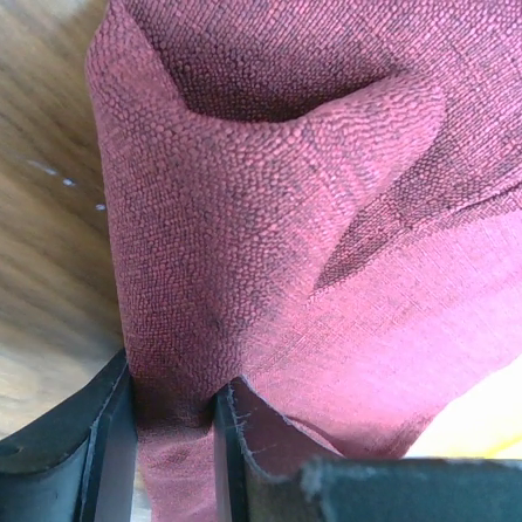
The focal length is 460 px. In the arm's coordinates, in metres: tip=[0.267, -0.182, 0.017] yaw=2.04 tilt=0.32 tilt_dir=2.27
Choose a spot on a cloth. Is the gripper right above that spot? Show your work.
Cloth: pixel (336, 174)
Where the gripper would land: (176, 360)
Gap right in the image: about 0.033 m
Gap up in the image: about 0.070 m
Image right, in the arm's axes = (cos(yaw), sin(yaw)) = (cos(2.04), sin(2.04)) = (-0.452, 0.892)
Image up, in the arm's axes = (-sin(yaw), cos(yaw)) = (-0.892, -0.452)
Move = gap right * image right + gap up * image up = 0.033 * (-0.452, 0.892) + 0.070 * (-0.892, -0.452) = (-0.077, -0.002) m
New position = tip + move = (0.267, -0.182) + (-0.077, -0.002) = (0.190, -0.184) m
Length of the move = sqrt((-0.077)^2 + (-0.002)^2) = 0.077 m
Lined up (within 0.02 m)? 0.077 >= 0.02, so no
